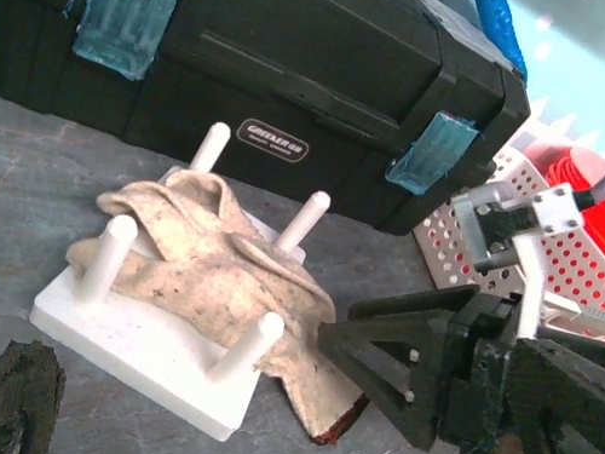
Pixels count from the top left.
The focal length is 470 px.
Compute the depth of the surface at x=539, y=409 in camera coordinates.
about 8.5 cm

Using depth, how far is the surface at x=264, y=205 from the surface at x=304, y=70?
about 12.3 cm

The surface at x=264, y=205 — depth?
about 40.9 cm

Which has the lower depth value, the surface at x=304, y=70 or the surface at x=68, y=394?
the surface at x=68, y=394

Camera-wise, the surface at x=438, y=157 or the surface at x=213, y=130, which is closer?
the surface at x=213, y=130

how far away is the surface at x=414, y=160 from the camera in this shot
about 39.5 cm

